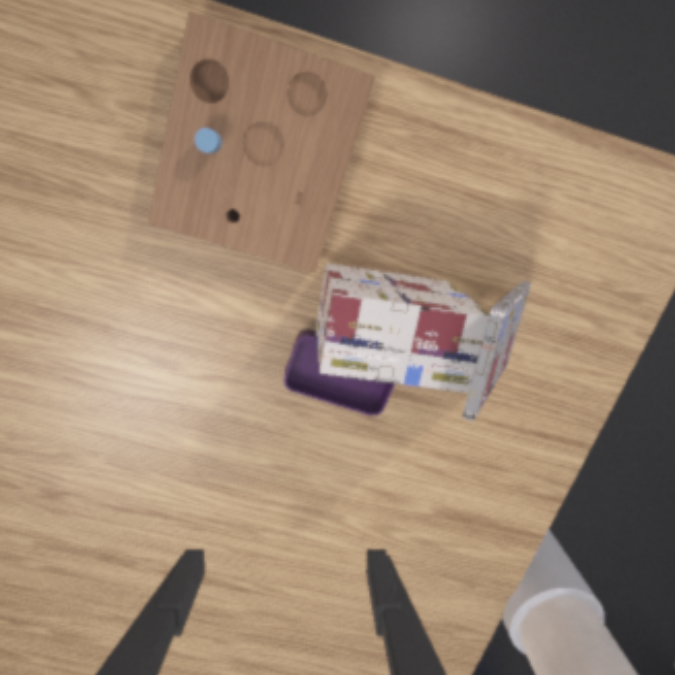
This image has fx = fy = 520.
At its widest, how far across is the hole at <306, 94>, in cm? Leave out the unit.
2.5
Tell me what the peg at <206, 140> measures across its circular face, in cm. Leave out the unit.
1.4
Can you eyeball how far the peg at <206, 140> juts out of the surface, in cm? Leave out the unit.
1.8
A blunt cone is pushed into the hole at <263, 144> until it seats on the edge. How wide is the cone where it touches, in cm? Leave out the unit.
2.7
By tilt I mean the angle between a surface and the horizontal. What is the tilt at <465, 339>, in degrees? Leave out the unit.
0
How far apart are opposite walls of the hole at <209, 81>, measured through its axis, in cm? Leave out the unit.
2.5
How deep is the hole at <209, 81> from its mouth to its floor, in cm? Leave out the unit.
1.4
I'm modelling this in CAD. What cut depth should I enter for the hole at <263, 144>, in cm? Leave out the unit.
0.4
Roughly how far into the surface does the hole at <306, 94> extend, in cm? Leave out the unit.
0.6
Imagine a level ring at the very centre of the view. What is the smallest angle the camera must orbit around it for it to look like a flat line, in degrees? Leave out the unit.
72
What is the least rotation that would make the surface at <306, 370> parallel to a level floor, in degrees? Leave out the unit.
0
